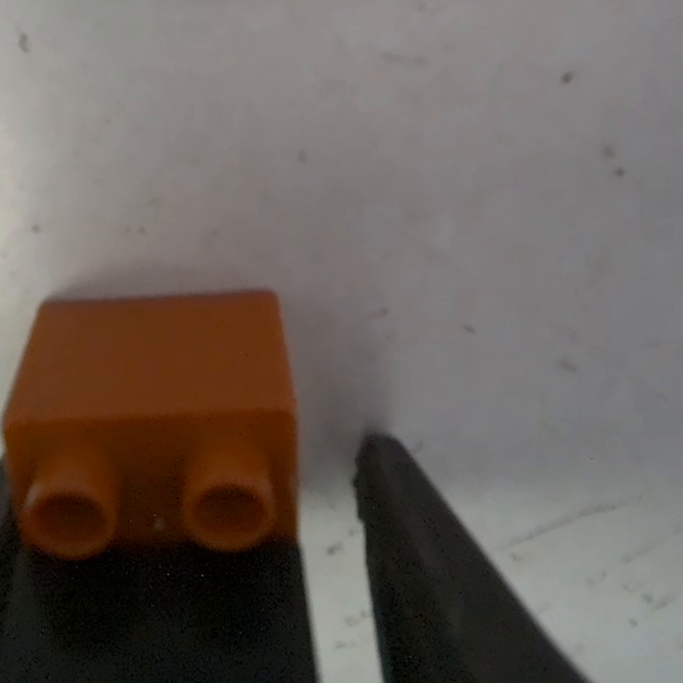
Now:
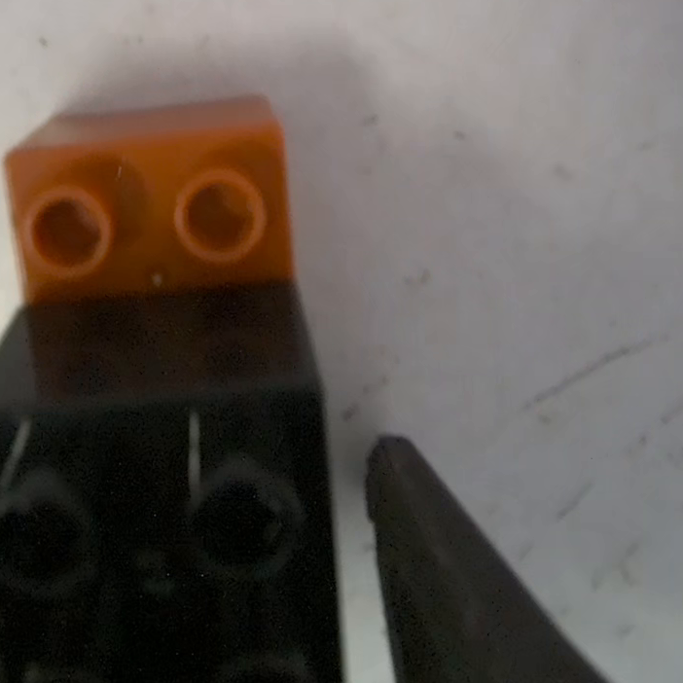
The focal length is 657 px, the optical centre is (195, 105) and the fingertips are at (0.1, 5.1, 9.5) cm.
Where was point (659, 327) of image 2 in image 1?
[636, 490]
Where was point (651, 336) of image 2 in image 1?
[626, 497]
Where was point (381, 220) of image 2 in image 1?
[382, 398]
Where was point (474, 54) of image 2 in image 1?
[496, 258]
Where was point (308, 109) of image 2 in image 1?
[318, 299]
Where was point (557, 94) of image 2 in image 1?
[575, 297]
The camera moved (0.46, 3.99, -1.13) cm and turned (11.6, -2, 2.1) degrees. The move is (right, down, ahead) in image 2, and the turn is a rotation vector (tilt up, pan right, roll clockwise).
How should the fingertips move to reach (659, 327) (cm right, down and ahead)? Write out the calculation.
Match in image 1: (636, 490)
Lens distortion: small
With the camera's turn undone = (636, 490) rotated by (-11.6, 2, -2.1) degrees = (764, 689)
Disparity in y = 689 − 327 = 362 px
Pixels from centre = 689 − 105 = 584 px
Depth = (focal length × move down − pixels from centre × move ahead) / disparity = (657 × 3.99 − 584 × (-1.13)) / 362 = (2621.43 − (-659.92)) / 362 = 3281.35 / 362 = 9.1 cm
Right of the camera ≈ 6.4 cm
Down from the camera ≈ 2.9 cm
Offset = (right, down, depth) − fingertips = (6.4, 2.9, 9.1) − (0.1, 5.1, 9.5) = (6.3, -2.2, -0.4) cm
Between the fingers? no
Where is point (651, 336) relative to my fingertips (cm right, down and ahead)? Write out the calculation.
Match in image 1: (626, 497)
Lens distortion: small
With the camera's turn undone = (626, 497) rotated by (-11.6, 2, -2.1) degrees = (754, 699)
Disparity in y = 699 − 336 = 363 px
Pixels from centre = 699 − 105 = 594 px
Depth = (focal length × move down − pixels from centre × move ahead) / disparity = (657 × 3.99 − 594 × (-1.13)) / 363 = (2621.43 − (-671.22)) / 363 = 3292.65 / 363 = 9.1 cm
Right of the camera ≈ 6.3 cm
Down from the camera ≈ 3.0 cm
Offset = (right, down, depth) − fingertips = (6.3, 3.0, 9.1) − (0.1, 5.1, 9.5) = (6.2, -2.1, -0.4) cm
Between the fingers? no
